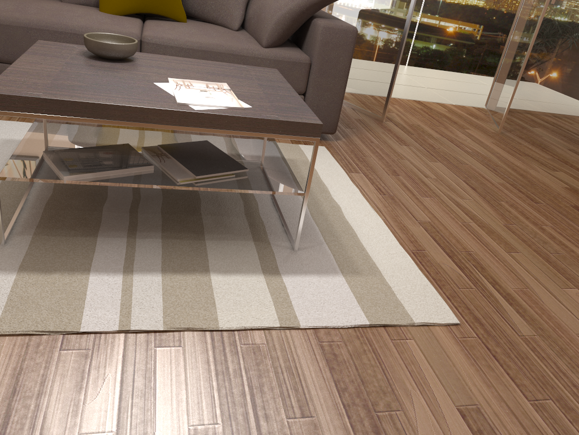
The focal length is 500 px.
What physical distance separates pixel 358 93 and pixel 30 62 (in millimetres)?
2896

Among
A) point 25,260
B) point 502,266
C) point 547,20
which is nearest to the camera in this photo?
point 25,260

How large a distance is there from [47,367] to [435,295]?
1.37 meters

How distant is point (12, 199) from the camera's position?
2076mm

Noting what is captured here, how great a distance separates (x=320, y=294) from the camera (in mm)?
1838

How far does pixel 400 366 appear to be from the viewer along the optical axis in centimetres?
159

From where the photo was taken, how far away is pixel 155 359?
1.44 metres

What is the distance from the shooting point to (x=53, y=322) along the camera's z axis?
1495 millimetres

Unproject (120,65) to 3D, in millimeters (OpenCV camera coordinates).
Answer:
(-703, -630, 2089)

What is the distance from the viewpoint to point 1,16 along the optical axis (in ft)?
8.72

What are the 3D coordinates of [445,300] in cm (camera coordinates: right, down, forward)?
(61, 32, 196)

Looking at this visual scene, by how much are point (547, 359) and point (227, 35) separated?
8.24ft

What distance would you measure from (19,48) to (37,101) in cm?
144

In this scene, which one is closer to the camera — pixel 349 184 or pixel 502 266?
pixel 502 266

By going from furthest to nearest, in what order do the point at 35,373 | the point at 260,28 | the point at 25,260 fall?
the point at 260,28 > the point at 25,260 > the point at 35,373

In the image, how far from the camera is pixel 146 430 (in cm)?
123

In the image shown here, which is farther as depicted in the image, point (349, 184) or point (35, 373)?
point (349, 184)

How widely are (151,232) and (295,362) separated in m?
0.85

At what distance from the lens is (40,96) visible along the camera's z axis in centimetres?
159

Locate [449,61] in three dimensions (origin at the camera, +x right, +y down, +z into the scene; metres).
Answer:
(2.68, -2.60, 8.38)

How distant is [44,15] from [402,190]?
2226mm

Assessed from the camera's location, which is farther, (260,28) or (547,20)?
(547,20)

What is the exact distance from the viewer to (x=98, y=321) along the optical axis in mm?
1531
